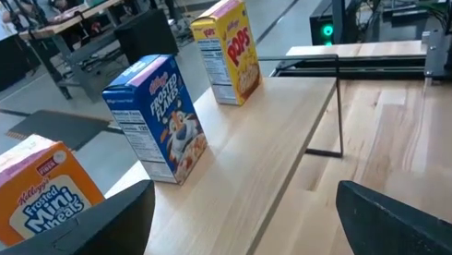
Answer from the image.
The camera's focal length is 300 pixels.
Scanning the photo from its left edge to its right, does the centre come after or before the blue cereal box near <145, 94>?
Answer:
after
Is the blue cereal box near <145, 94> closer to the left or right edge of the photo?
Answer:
left
